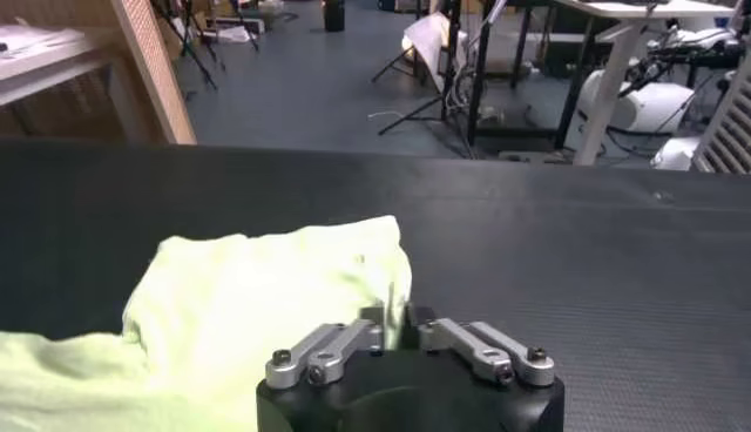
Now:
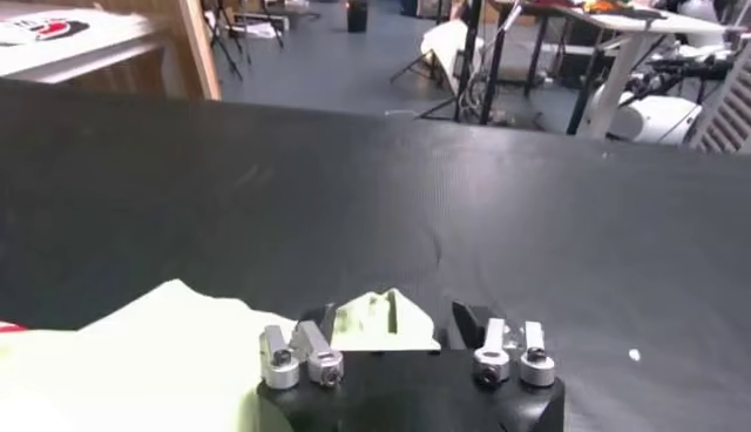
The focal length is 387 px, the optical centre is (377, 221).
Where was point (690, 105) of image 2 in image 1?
[688, 92]
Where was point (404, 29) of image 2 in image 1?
[383, 26]
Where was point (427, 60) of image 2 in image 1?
[409, 56]
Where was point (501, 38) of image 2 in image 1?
[486, 31]
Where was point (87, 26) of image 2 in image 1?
[5, 47]
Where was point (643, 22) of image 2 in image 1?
[644, 9]
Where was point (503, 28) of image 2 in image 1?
[488, 21]
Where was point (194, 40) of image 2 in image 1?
[141, 60]
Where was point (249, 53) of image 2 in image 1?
[223, 59]
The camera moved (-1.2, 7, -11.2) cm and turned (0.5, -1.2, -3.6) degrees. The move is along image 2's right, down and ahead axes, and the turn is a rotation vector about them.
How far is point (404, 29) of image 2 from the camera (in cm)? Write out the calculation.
In image 1: (383, 26)
Lens distortion: small
Without the rotation = (383, 26) rotated by (-0.5, 1.2, 3.6) degrees = (403, 31)
Shift in y = 31 − 29 = 2 px, too small to triangulate
Estimated depth ≈ 481.6 cm
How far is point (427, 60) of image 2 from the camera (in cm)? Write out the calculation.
In image 1: (409, 56)
Lens distortion: small
Without the rotation = (409, 56) rotated by (-0.5, 1.2, 3.6) degrees = (427, 62)
Shift in y = 62 − 60 = 2 px, too small to triangulate
Estimated depth ≈ 346.1 cm
